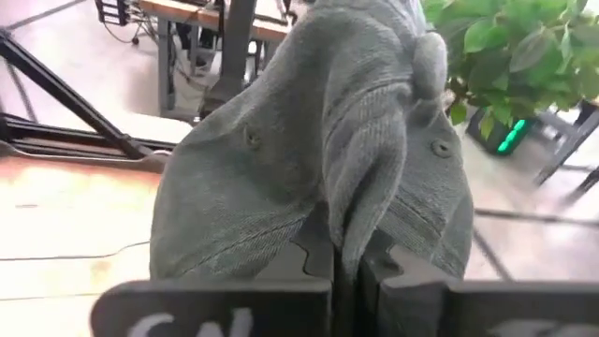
**Question:** Using depth, how far is the surface at (x=550, y=183) from the surface at (x=359, y=62)?
A. 5.61 metres
B. 3.75 metres
**Answer:** B.

**Question:** I'm wondering how far the surface at (x=215, y=210) is from the surface at (x=516, y=44).
A. 0.18 metres
B. 0.32 metres
C. 0.56 metres
**Answer:** B.

**Question:** I'm trying to figure out if the surface at (x=215, y=210) or the surface at (x=550, y=183) is closer to the camera. Which?
A. the surface at (x=215, y=210)
B. the surface at (x=550, y=183)
**Answer:** A.

**Question:** Depth of the surface at (x=104, y=89) minus depth of the surface at (x=516, y=44)?
A. 1.23 metres
B. 1.94 metres
**Answer:** B.

**Question:** Compare the surface at (x=359, y=62) with the surface at (x=506, y=233): which one is closer to the camera?
A. the surface at (x=506, y=233)
B. the surface at (x=359, y=62)
**Answer:** B.

